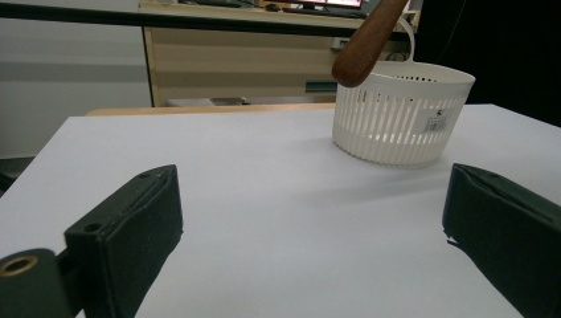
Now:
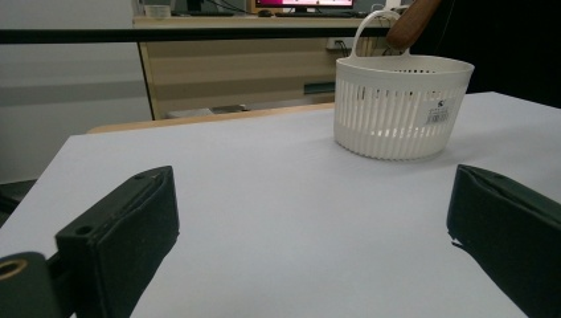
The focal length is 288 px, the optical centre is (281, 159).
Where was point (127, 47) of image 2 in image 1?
[132, 30]
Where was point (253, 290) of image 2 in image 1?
[242, 282]
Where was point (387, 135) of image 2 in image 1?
[384, 140]
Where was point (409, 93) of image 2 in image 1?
[409, 99]
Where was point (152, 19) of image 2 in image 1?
[159, 4]
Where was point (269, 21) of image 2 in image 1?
[276, 16]
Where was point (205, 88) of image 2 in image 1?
[207, 78]
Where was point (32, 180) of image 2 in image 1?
[28, 158]
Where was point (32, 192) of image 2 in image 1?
[28, 171]
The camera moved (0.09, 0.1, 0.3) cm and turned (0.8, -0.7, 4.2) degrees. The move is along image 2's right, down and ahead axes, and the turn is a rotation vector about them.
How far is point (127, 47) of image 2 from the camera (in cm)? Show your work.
Match in image 1: (132, 30)
Lens distortion: small
Corrected for the turn = (132, 30) rotated by (-0.8, 0.7, -4.2) degrees = (129, 47)
Disparity in x = 129 - 127 = 2 px, too small to triangulate
Depth by eye: about 120.8 cm
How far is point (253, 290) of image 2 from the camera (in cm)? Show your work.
Match in image 1: (242, 282)
Lens distortion: small
Corrected for the turn = (242, 282) rotated by (-0.8, 0.7, -4.2) degrees = (255, 289)
Disparity in x = 255 - 253 = 2 px, too small to triangulate
Depth by eye: about 17.9 cm
